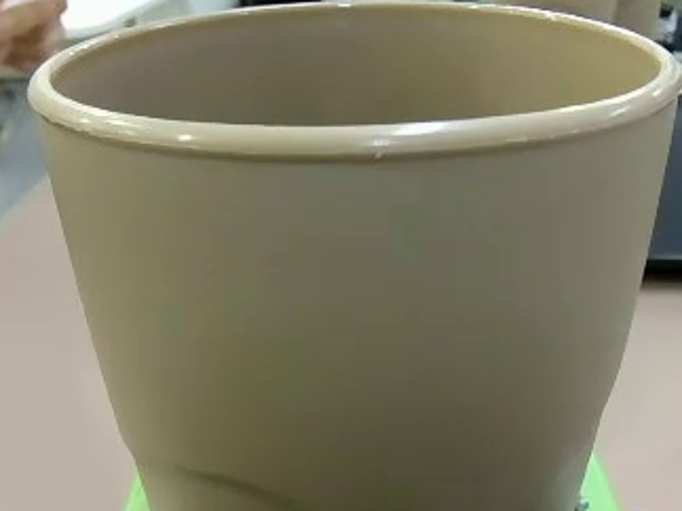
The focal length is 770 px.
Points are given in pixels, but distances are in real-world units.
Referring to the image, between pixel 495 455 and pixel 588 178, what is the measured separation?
31 millimetres

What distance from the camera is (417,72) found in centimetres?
12.5

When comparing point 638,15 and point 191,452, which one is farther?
point 638,15

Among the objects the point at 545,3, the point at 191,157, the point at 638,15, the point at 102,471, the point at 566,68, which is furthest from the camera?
the point at 638,15

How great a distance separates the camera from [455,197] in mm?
62

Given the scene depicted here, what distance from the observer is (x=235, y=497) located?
8.2cm

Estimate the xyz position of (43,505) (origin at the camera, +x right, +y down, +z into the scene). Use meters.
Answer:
(-0.097, 0.083, 0.232)

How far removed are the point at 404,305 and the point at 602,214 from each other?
0.069ft

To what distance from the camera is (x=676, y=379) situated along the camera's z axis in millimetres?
301

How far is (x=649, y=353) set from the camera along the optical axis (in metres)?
0.318

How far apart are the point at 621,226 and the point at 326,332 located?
0.031 m

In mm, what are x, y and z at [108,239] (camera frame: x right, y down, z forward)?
(-22, -1, 71)

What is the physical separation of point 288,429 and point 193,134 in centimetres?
3.0

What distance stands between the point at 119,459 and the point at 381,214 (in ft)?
0.734

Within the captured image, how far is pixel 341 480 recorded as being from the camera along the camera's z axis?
0.253 feet

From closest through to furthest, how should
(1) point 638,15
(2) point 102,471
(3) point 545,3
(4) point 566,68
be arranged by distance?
(4) point 566,68, (2) point 102,471, (3) point 545,3, (1) point 638,15

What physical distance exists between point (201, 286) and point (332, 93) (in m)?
0.068

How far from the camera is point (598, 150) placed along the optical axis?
0.214 ft

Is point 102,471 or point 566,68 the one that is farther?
point 102,471

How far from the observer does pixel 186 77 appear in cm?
11.4

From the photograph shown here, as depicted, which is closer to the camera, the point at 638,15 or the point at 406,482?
the point at 406,482

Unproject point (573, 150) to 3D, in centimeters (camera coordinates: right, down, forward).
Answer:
(2.0, -0.9, 6.3)

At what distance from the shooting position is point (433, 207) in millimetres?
62
